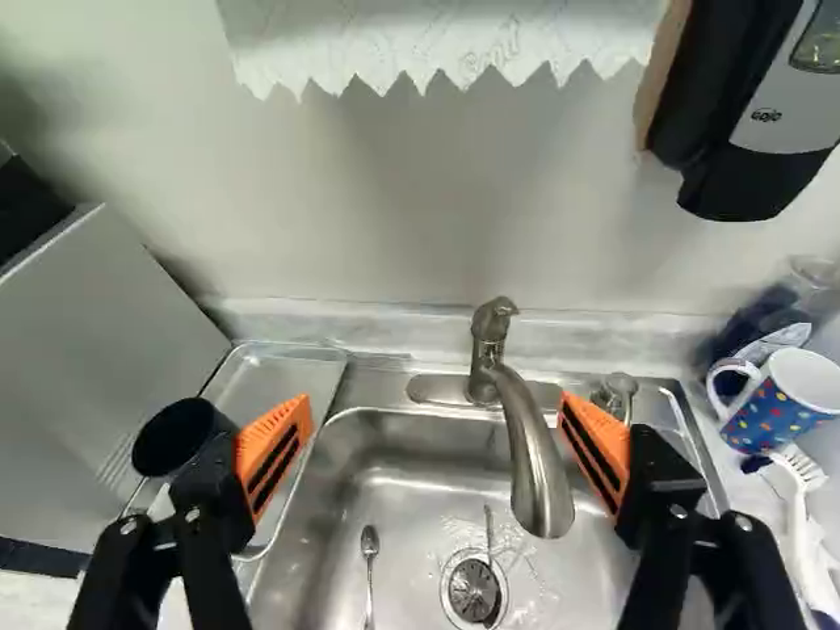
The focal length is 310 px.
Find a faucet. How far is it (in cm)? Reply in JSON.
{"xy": [532, 454], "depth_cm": 26.4}
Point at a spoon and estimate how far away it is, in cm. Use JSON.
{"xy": [369, 554], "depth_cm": 55.6}
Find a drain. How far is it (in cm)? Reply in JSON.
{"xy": [473, 592], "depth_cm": 52.0}
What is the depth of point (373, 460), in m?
0.628
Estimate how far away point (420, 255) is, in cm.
46.5
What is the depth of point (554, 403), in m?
0.496
